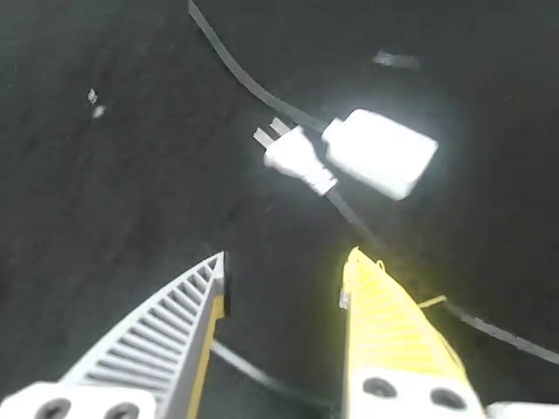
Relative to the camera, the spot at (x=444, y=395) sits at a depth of 2.8 inches.
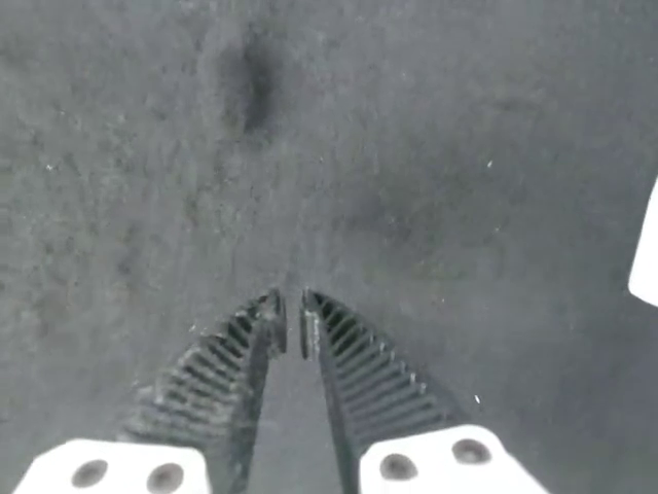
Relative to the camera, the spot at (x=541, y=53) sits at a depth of 5.5 inches.
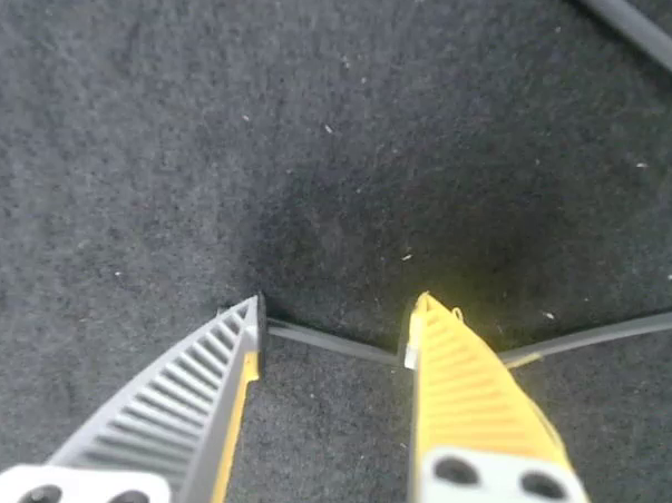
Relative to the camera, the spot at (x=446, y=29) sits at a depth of 4.1 inches.
